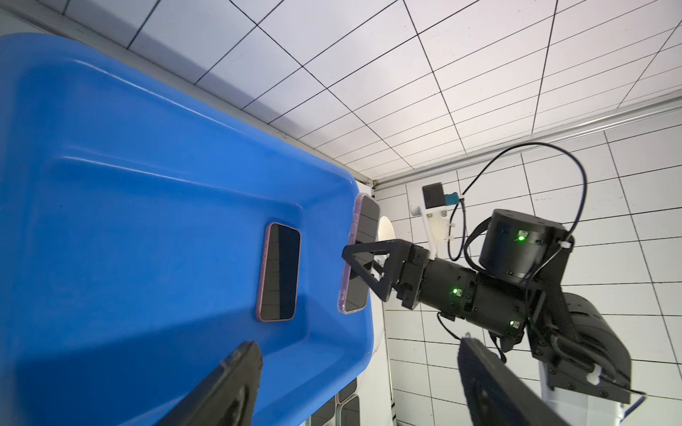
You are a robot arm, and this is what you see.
Seen from the camera, of pixel 306,265 and pixel 512,196 the further one is pixel 512,196.
Seen from the camera, of pixel 569,69 and pixel 379,395 the further one is pixel 379,395.
Seen from the camera, of pixel 530,312 and pixel 504,57 the further one is pixel 504,57.
Between pixel 227,72 and pixel 379,395, the distance is 30 inches.
Pixel 227,72 sits 14 inches from the camera.
The distance from pixel 530,312 to pixel 569,69 is 17 inches.
